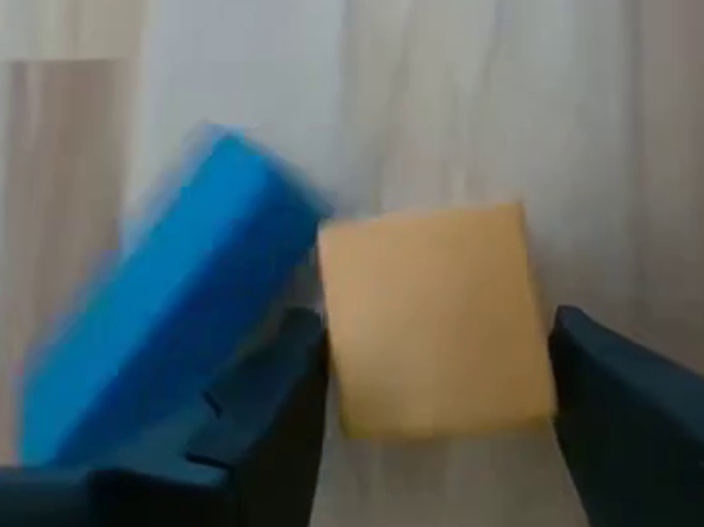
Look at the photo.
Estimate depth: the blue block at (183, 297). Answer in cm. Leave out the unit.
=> 10.2
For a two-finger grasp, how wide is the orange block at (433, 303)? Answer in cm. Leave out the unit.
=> 3.0
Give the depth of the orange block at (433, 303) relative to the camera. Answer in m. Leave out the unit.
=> 0.090
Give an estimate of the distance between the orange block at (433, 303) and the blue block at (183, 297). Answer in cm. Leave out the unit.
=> 4.1
